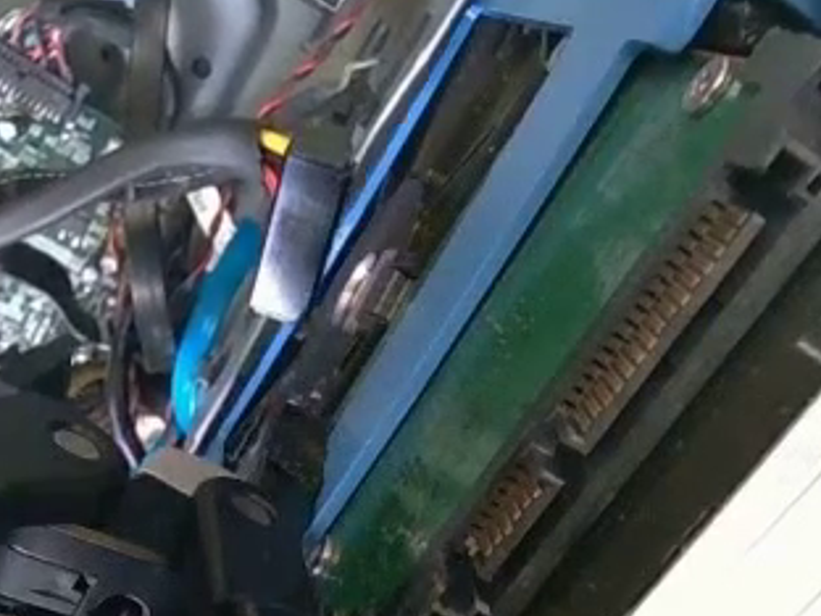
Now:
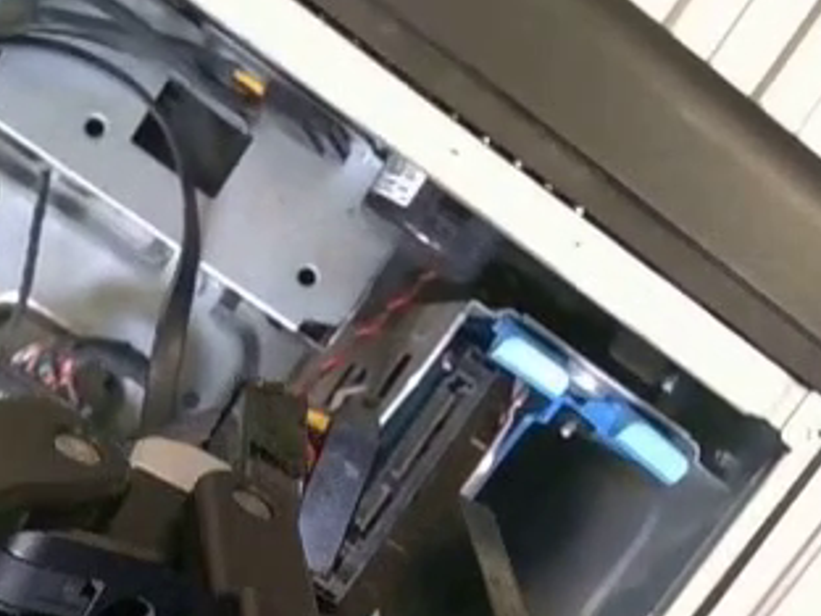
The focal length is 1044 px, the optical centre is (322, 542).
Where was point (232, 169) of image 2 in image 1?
out of view
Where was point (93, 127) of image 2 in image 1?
out of view
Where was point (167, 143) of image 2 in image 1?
out of view
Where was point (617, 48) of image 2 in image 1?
out of view
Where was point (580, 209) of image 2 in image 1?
out of view
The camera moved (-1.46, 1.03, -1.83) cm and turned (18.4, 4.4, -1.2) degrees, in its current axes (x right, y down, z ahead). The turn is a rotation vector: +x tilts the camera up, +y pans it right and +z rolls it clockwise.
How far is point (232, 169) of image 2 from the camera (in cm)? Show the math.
In image 1: out of view, so can't triangulate
Depth by eye ≈ 24.9 cm
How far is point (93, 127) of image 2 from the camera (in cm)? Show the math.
In image 1: out of view, so can't triangulate
Depth by eye ≈ 24.6 cm
